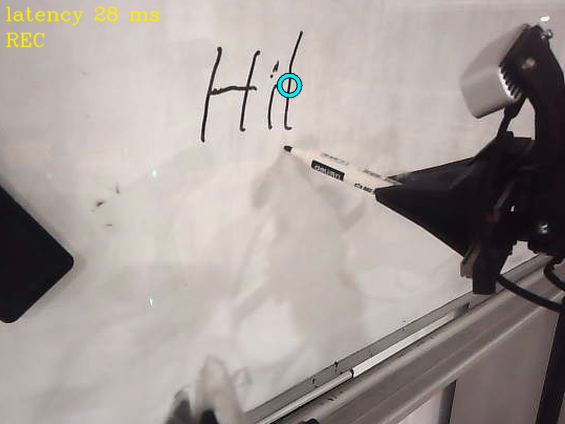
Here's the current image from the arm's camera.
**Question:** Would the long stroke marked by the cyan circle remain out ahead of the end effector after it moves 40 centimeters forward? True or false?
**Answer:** False

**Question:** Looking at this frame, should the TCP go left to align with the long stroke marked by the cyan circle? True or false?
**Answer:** False

